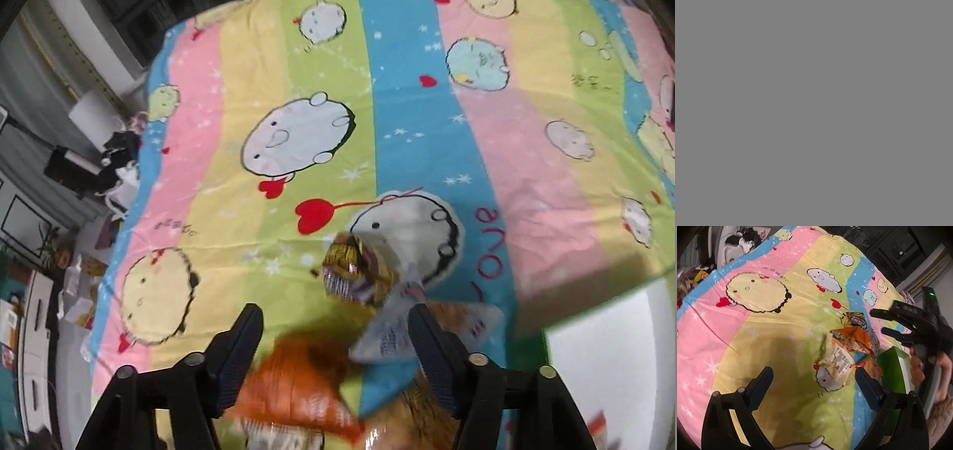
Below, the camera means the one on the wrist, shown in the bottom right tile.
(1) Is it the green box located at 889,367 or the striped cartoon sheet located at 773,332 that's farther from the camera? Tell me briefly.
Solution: the green box
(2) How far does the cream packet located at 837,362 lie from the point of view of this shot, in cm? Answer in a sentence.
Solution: I'd say 17.5 cm.
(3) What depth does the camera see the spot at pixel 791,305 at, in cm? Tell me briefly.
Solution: Around 21.7 cm.
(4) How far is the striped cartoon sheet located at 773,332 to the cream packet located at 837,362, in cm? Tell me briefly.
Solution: Somewhere around 11.8 cm.
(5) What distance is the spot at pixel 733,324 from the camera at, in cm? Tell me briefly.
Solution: 12.7 cm from the camera.
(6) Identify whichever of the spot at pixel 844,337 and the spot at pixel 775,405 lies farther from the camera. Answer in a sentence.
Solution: The spot at pixel 844,337 lies farther out.
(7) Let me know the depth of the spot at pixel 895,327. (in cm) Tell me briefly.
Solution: 58.8 cm.
